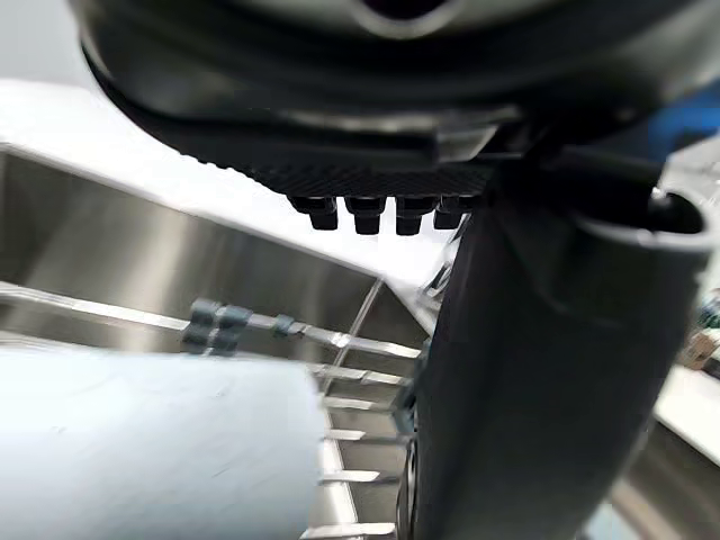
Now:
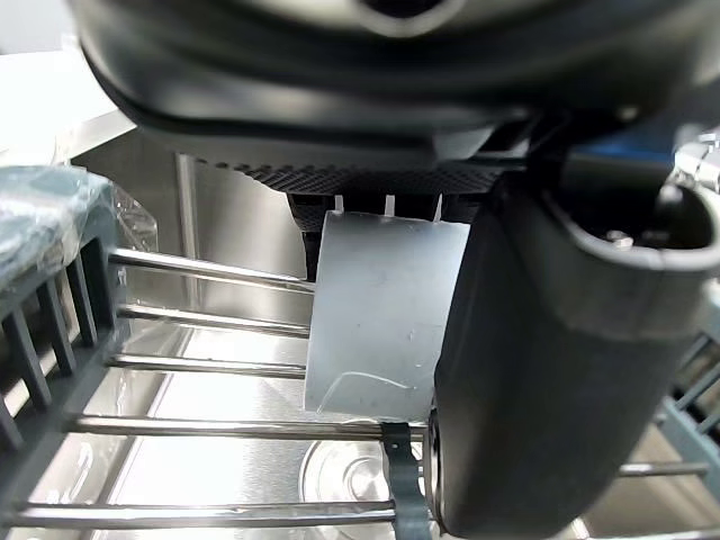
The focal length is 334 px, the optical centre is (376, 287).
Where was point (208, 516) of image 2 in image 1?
out of view
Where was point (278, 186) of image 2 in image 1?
on the gripper
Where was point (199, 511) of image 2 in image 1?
out of view
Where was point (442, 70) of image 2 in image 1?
on the gripper
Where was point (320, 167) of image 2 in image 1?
on the gripper
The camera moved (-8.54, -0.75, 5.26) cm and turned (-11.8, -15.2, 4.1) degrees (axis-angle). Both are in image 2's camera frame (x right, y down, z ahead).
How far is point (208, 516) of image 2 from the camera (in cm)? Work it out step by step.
Match in image 1: out of view, so can't triangulate
Estimated depth ≈ 8.3 cm
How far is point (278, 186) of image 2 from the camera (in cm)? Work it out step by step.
Match in image 1: it moves with the camera, so can't triangulate
Estimated depth ≈ 8.3 cm
